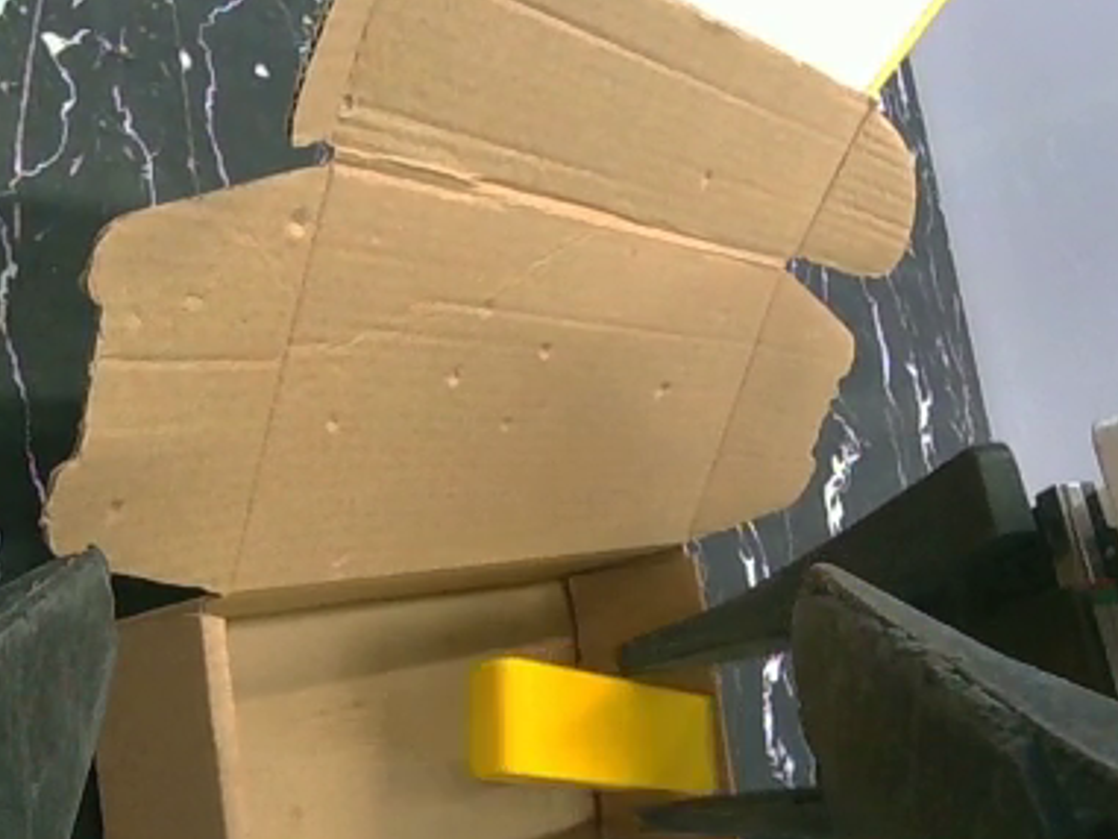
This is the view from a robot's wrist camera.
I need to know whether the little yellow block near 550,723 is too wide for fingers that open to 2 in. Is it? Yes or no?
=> No
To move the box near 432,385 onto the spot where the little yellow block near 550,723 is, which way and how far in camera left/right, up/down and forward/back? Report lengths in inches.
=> 1.1 in to the right, 3.3 in down and 1.7 in forward
